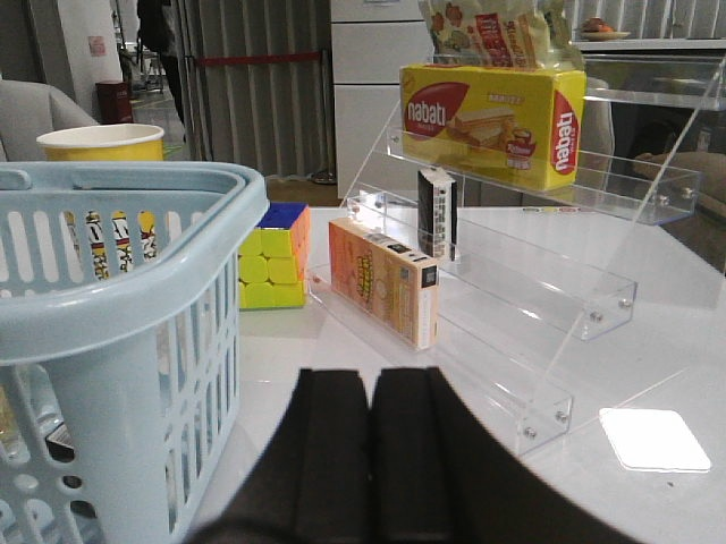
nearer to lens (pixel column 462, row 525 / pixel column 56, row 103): Pixel column 462, row 525
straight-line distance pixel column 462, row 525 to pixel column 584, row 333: 32.4 centimeters
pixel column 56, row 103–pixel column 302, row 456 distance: 184.1 centimeters
